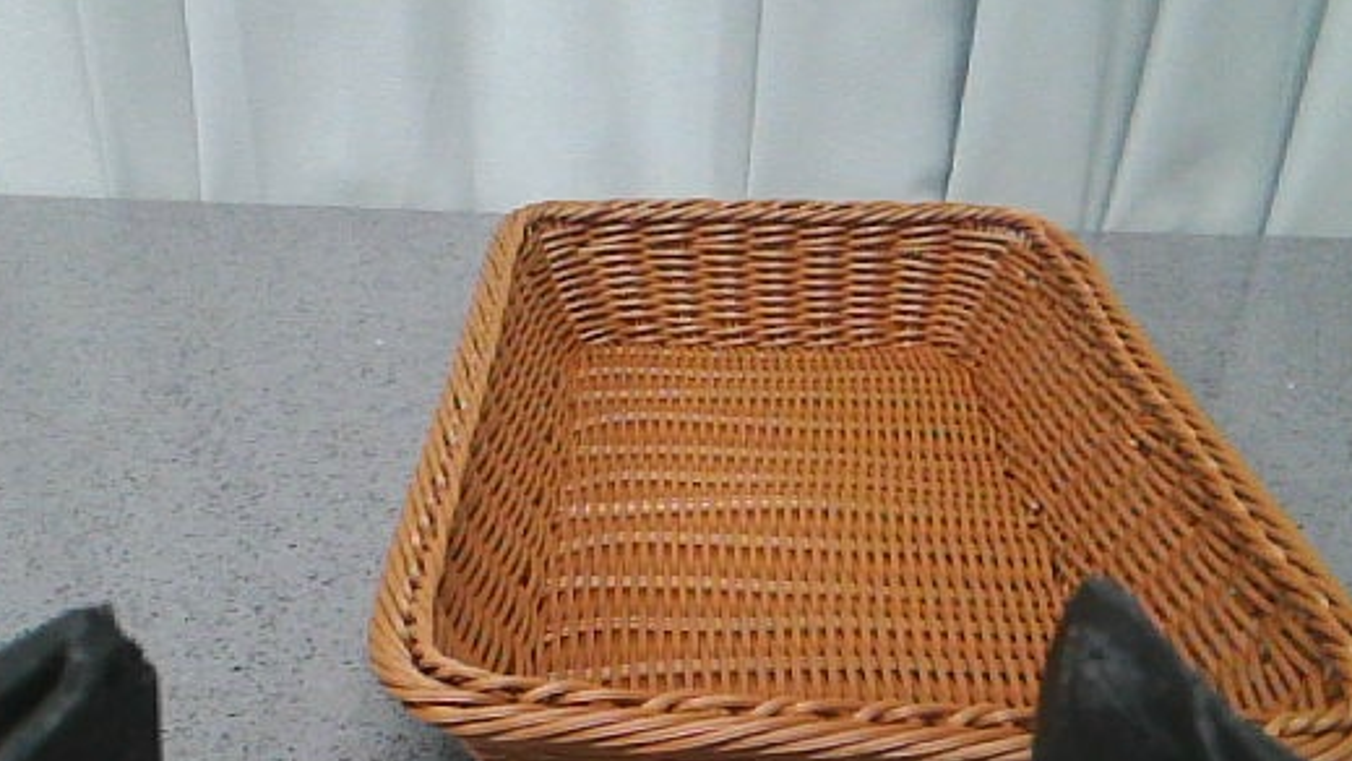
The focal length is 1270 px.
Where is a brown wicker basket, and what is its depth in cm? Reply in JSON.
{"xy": [840, 728], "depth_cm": 27.6}
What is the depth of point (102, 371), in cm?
55.3
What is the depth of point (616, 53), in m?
0.704
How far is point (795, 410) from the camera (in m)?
0.518
